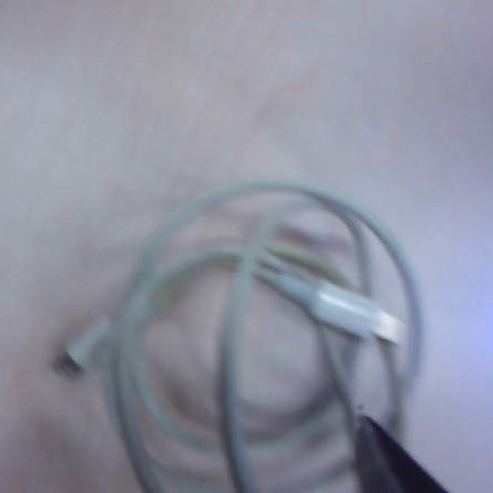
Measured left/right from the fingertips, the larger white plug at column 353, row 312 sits 5.0 cm right.
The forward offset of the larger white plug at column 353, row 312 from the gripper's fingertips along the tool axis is 5.5 cm.
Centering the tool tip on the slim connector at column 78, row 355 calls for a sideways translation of 2.8 cm left.
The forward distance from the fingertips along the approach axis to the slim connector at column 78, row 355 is 3.9 cm.
